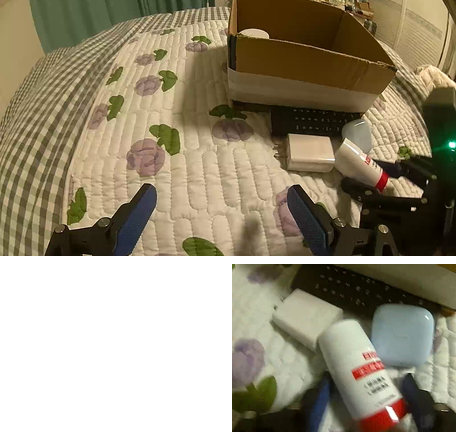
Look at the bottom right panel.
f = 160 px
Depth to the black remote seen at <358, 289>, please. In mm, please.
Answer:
Close to 140 mm.
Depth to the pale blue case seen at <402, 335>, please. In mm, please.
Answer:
Close to 117 mm.
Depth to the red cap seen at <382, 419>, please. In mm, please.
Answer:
Close to 81 mm.
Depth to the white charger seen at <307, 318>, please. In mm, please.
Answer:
Close to 122 mm.
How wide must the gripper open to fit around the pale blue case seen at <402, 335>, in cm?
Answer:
5.0 cm wide.
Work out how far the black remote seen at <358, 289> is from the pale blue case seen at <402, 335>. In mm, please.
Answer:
Close to 58 mm.
